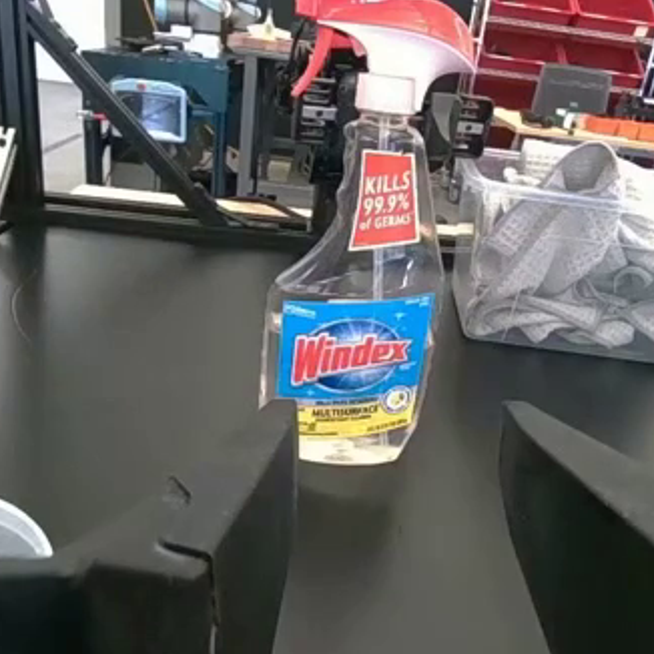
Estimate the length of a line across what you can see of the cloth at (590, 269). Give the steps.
Actual size: about 17.9 cm
Opposite edges: (582, 343), (604, 146)
Apparent size = sqrt((604 - 582)^2 + (343 - 146)^2) = 198 px
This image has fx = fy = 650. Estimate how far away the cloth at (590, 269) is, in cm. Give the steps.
Depth = focal length * actual size / apparent size = 650 * 17.9 / 198 = 58.8 cm
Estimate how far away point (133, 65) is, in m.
2.72
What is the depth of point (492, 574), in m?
0.34
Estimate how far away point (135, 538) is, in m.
0.06
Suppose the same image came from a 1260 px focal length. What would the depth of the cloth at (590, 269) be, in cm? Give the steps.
Depth = focal length * actual size / apparent size = 1260 * 17.9 / 198 = 113.9 cm
